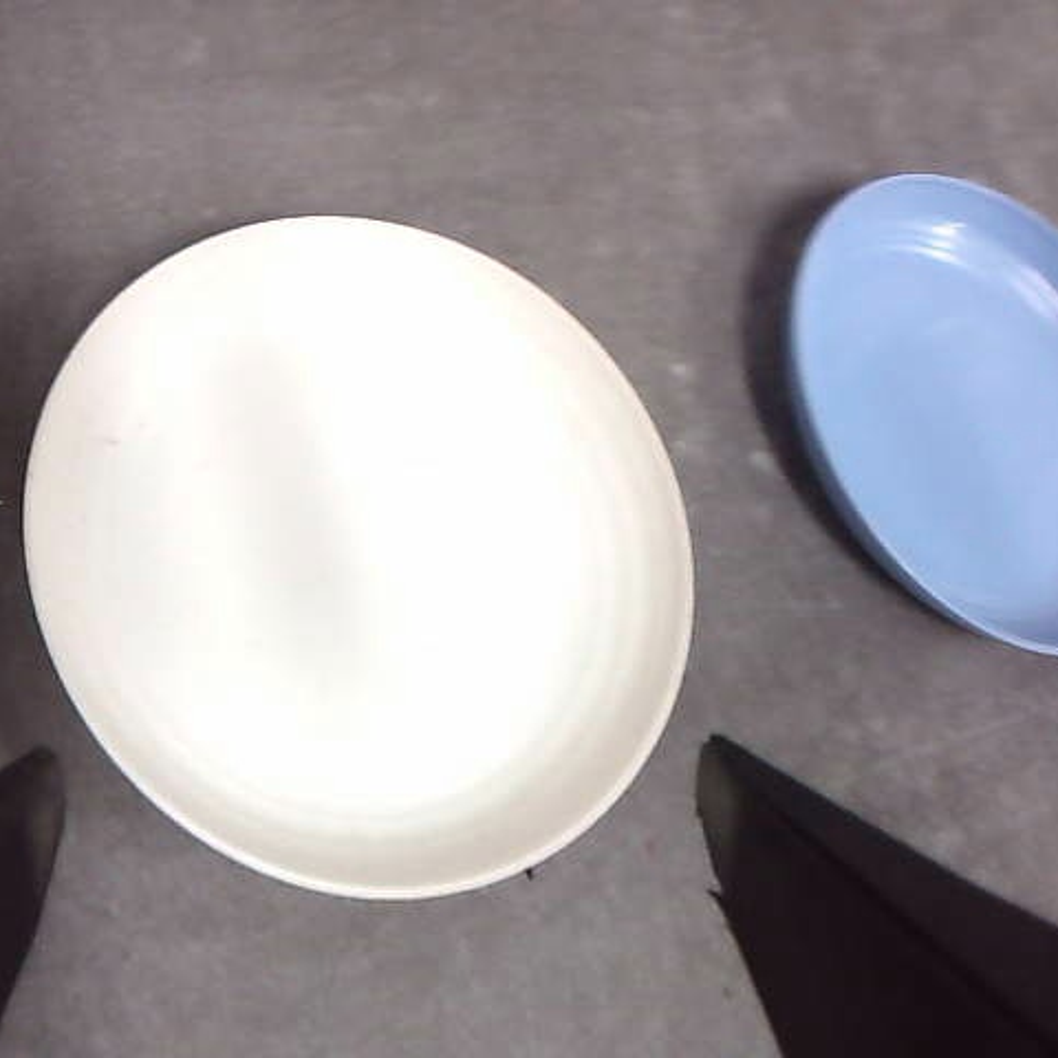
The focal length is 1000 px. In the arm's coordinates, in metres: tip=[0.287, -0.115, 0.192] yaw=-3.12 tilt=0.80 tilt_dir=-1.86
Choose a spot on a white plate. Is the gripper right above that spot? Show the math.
White plate: pixel (355, 532)
Going straight down, the gripper lands at: (207, 870)
Error right in the picture ≈ 0.040 m
Error up in the picture ≈ 0.101 m
Picture right, in the arm's axes = (cos(yaw), sin(yaw)) = (cos(-3.12), sin(-3.12)) = (-1.000, -0.022)
Picture up, in the arm's axes = (-sin(yaw), cos(yaw)) = (0.022, -1.000)
Move = error right · picture right + error up · picture up = 0.040 · (-1.000, -0.022) + 0.101 · (0.022, -1.000) = (-0.038, -0.102) m
Goal = tip + move = (0.287, -0.115) + (-0.038, -0.102) = (0.249, -0.217) m
Length of the move = √((-0.038)² + (-0.102)²) = 0.109 m
Lined up (within 0.02 m)? 0.109 ≥ 0.02, so no
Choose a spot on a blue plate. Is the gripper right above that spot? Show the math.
Blue plate: pixel (964, 397)
Going straight down, the gripper lands at: (207, 870)
Error right in the picture ≈ 0.296 m
Error up in the picture ≈ 0.186 m
Picture right, in the arm's axes = (cos(yaw), sin(yaw)) = (cos(-3.12), sin(-3.12)) = (-1.000, -0.022)
Picture up, in the arm's axes = (-sin(yaw), cos(yaw)) = (0.022, -1.000)
Move = error right · picture right + error up · picture up = 0.296 · (-1.000, -0.022) + 0.186 · (0.022, -1.000) = (-0.292, -0.193) m
Goal = tip + move = (0.287, -0.115) + (-0.292, -0.193) = (-0.005, -0.308) m
Length of the move = √((-0.292)² + (-0.193)²) = 0.350 m
Lined up (within 0.02 m)? 0.350 ≥ 0.02, so no
